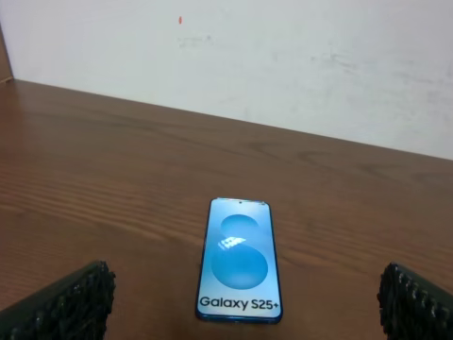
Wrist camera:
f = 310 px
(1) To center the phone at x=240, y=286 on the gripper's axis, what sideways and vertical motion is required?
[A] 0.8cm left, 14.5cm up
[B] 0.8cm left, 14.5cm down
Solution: B
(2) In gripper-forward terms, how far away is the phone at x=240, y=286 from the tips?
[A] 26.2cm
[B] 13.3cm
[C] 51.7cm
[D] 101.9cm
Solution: B
